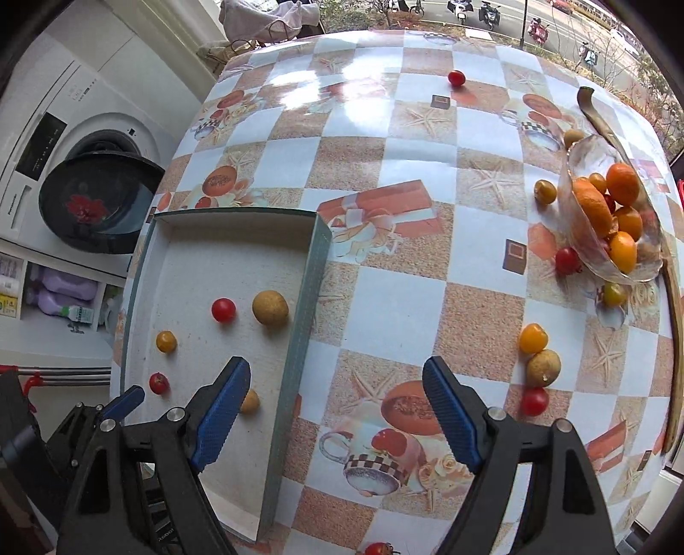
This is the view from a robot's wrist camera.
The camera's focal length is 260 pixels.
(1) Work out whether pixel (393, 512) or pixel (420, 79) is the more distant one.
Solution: pixel (420, 79)
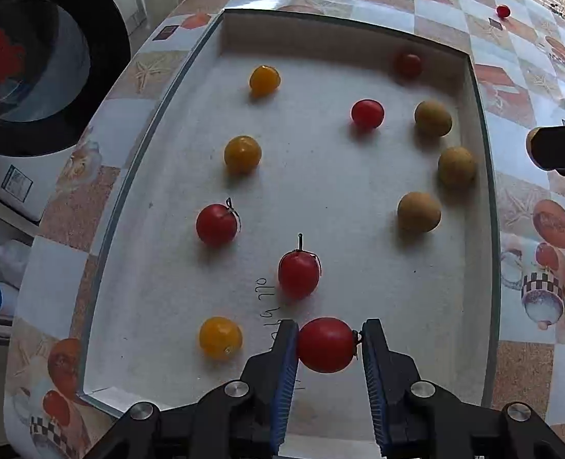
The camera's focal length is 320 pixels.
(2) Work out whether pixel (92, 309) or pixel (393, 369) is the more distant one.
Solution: pixel (92, 309)
